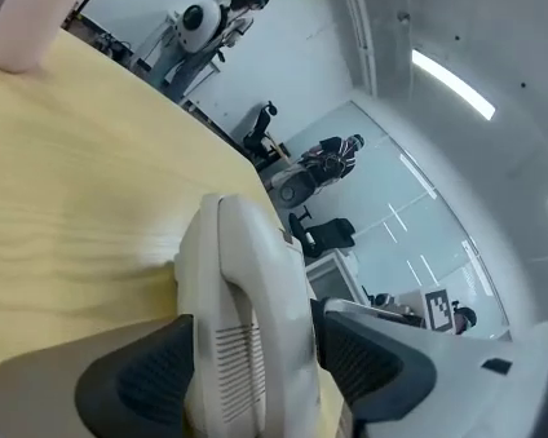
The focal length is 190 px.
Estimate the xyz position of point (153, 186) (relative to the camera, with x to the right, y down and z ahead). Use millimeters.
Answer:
(-124, -34, 179)

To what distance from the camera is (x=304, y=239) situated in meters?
2.548

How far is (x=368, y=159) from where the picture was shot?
9.767 feet

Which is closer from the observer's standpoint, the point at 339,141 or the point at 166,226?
the point at 166,226

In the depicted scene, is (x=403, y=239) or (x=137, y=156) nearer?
(x=137, y=156)

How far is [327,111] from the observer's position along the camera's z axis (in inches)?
142.63

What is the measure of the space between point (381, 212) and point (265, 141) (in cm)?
231.9

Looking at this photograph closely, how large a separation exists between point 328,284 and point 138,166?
1977 mm

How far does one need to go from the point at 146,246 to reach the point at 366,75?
13.477 feet

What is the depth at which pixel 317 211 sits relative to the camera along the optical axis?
3.152m

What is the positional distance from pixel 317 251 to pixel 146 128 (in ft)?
8.295

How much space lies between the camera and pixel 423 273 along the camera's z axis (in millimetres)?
2258

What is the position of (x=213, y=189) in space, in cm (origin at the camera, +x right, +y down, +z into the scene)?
(-9.3, -4.7, 29.2)

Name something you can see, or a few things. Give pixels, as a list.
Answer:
- handset [291,341]

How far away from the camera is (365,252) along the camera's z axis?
267.2 centimetres

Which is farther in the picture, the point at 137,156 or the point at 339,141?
the point at 339,141

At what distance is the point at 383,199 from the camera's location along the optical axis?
107.57 inches

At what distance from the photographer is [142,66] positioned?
6.219 feet
